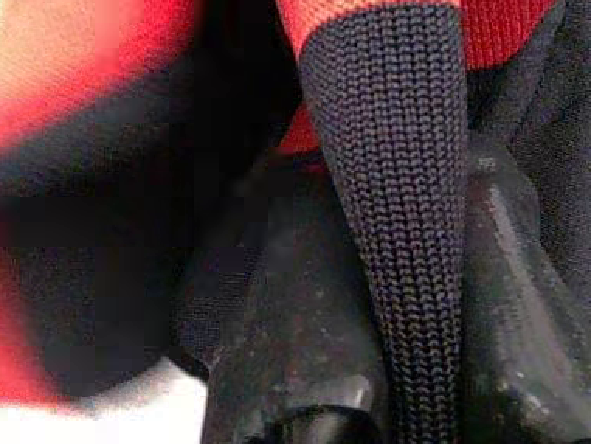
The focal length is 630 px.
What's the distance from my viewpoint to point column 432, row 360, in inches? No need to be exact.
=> It's 2 inches away.
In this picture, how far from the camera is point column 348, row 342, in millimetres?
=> 54 millimetres.
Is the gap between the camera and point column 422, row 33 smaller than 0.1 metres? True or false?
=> True
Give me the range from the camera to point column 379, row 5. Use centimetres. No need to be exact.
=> The depth is 6 centimetres.
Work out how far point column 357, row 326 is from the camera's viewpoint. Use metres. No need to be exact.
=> 0.06 metres from the camera.
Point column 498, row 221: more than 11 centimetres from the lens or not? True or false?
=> False
